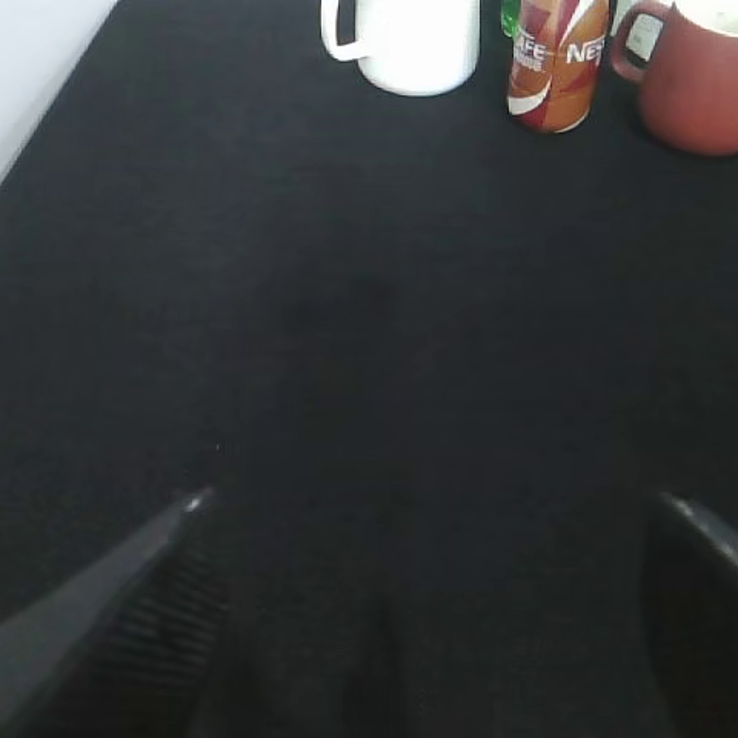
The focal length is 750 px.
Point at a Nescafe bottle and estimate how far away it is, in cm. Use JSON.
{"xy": [555, 65], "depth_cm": 47.1}
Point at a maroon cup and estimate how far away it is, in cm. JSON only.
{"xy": [720, 74], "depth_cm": 45.5}
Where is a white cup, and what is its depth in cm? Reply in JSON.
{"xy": [417, 40], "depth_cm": 49.7}
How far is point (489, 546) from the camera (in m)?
0.29
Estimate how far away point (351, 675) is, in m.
0.26
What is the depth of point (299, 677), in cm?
25.9
